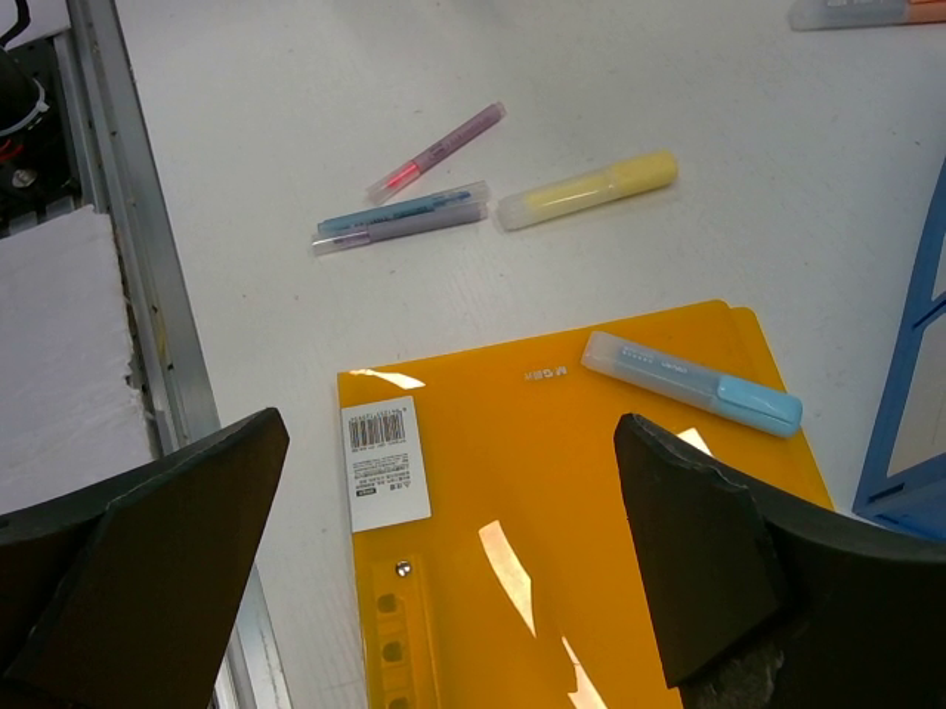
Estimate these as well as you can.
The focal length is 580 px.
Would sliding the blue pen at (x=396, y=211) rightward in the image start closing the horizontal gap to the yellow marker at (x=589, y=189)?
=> yes
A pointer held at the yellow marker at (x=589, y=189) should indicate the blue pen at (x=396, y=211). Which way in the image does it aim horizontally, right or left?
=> left
